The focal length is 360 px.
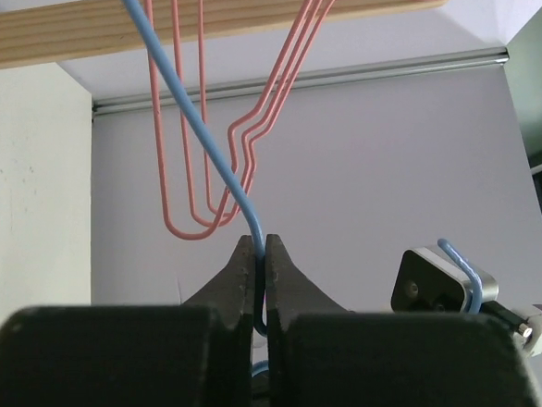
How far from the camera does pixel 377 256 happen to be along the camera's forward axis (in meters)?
0.76

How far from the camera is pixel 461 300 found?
0.16 m

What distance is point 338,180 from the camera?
800 millimetres

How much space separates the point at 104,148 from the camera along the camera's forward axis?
85.4cm

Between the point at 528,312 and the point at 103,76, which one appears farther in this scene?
the point at 103,76

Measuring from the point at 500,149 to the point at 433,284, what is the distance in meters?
0.76

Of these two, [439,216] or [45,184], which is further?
[439,216]

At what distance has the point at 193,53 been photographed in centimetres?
70.9

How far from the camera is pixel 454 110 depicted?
0.81m

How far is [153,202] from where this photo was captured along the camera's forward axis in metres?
0.82

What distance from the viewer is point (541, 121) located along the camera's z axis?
6.067ft

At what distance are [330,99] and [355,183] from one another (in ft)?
0.68

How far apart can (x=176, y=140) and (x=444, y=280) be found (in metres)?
0.77

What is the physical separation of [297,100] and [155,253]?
1.564 ft

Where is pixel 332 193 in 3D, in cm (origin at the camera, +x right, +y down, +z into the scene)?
(13.5, -2.1, 79.6)

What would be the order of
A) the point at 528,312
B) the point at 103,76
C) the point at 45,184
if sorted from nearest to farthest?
the point at 528,312
the point at 45,184
the point at 103,76

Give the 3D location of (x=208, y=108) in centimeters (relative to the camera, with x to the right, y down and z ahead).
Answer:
(-14.9, -22.6, 85.7)
